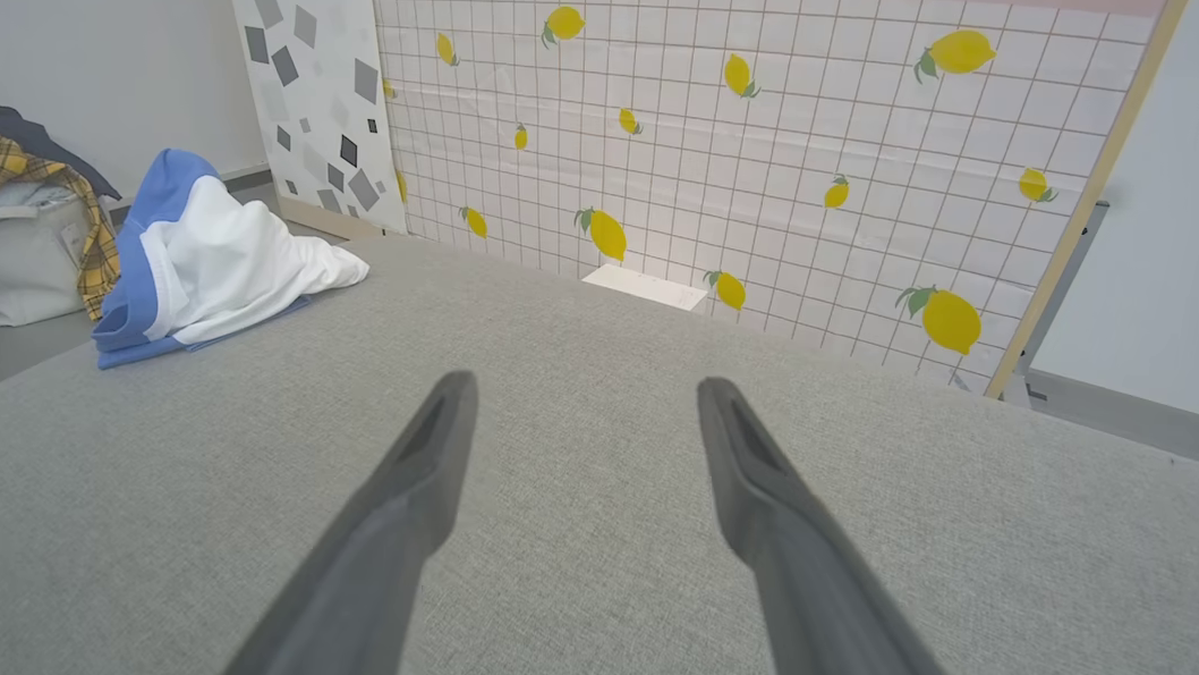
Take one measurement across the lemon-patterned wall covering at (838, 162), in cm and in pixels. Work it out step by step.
Real span ~ 122.4 cm
Edge pixels: (396, 162), (1095, 162)
Apparent span = 1095 - 396 = 699 px
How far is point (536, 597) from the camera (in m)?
0.257
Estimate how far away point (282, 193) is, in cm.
162.0
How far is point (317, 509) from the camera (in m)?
0.300
